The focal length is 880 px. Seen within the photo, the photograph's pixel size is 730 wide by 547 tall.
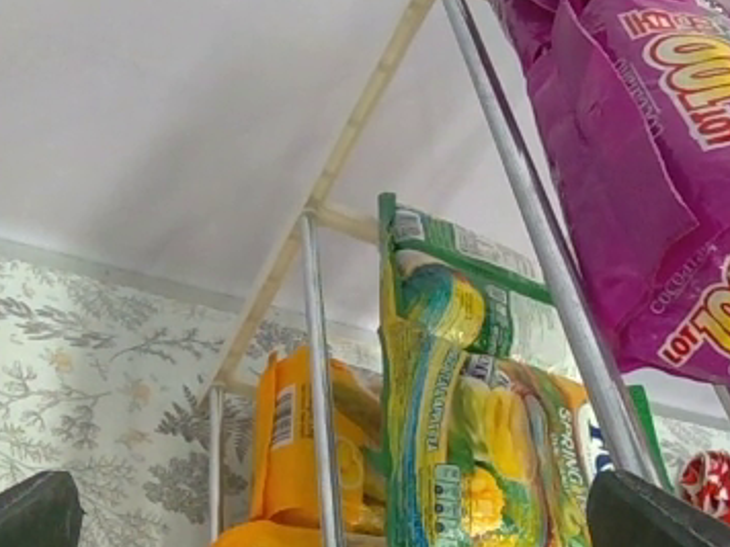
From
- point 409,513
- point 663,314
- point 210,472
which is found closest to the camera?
point 663,314

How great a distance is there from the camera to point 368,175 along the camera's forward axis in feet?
2.293

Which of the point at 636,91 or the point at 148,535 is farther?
the point at 148,535

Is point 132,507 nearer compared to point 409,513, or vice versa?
point 409,513

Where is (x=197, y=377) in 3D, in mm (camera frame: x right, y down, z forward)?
(-126, 79, 658)

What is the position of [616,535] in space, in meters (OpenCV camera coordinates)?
(0.039, 0.040, 0.133)

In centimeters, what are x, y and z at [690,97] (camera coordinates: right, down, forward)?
(9.4, -5.1, 26.4)

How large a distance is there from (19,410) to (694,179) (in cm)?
46.1

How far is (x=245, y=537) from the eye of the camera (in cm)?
47.1

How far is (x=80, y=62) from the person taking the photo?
0.606 m

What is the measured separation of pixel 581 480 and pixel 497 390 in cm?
6.2

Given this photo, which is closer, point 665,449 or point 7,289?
point 7,289

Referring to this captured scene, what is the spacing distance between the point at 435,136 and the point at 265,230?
0.153 metres

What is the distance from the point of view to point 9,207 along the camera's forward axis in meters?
0.665

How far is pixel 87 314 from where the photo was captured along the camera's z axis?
65.5 cm

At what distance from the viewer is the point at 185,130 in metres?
0.649

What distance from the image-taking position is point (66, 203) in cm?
67.1

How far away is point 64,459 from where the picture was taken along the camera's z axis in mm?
550

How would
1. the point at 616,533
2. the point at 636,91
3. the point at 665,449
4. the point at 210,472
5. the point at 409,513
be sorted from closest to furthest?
1. the point at 616,533
2. the point at 636,91
3. the point at 409,513
4. the point at 210,472
5. the point at 665,449

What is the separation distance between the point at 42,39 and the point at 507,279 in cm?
34.2

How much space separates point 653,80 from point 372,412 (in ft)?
1.124

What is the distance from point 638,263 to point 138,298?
514mm

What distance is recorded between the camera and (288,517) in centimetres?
50.8
